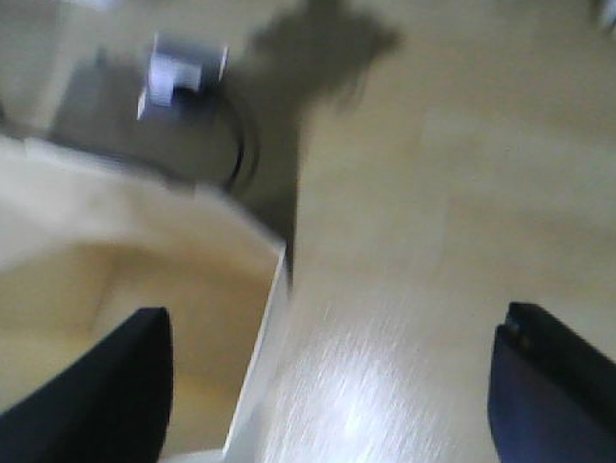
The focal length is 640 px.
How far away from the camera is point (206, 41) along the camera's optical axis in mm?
1021

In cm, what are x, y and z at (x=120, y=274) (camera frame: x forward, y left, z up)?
(95.8, 27.0, -6.2)

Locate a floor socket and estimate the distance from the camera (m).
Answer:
(181, 72), 0.976 m

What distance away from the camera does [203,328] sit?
102.7 cm

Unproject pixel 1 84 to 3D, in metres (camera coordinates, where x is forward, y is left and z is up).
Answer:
(1.010, 0.468, 0.227)

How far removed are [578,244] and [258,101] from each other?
0.534 meters

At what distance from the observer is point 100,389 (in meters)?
0.088

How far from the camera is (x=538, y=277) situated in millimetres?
951

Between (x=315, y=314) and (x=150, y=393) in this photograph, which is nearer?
(x=150, y=393)

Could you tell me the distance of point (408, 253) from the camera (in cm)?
95.9

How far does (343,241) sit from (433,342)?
0.637ft

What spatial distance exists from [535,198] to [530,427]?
3.050 ft

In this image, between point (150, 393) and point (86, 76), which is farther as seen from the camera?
point (86, 76)

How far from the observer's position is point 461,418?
91.6cm

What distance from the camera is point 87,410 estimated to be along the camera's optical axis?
0.083m

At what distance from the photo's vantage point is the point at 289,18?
1025 mm

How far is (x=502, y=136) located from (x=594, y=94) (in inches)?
6.54

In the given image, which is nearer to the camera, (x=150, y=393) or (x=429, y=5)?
(x=150, y=393)
